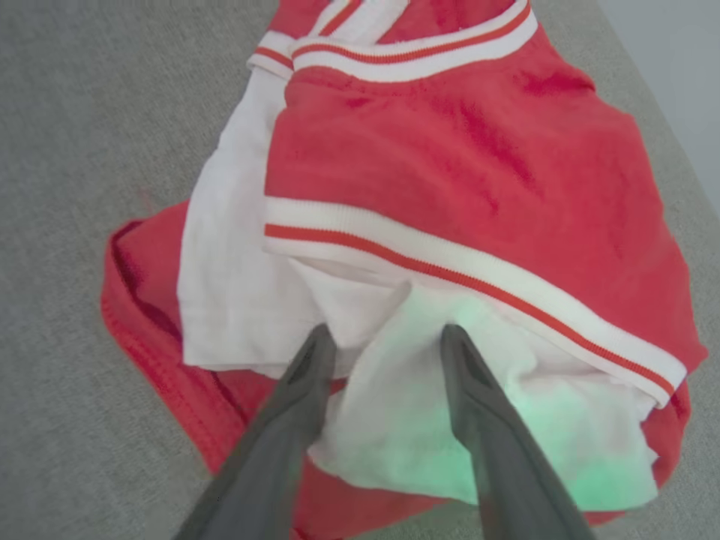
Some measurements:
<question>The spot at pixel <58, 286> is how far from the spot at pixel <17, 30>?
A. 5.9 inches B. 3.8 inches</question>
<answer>B.</answer>
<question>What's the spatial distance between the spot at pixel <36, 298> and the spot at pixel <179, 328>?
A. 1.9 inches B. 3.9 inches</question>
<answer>A.</answer>
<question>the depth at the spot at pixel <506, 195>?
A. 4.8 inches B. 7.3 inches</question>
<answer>A.</answer>
